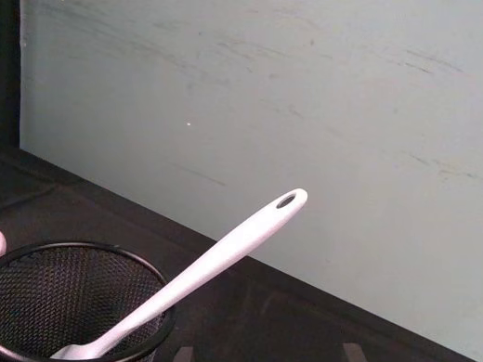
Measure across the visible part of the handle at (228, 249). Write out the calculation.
True size ≈ 13.1 cm
Endpoints: (97, 348), (305, 192)
Apparent size = √((305 - 97)² + (348 - 192)²) = 260 px
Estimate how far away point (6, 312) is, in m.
0.19
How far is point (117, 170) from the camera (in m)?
0.82
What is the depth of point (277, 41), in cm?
63.0
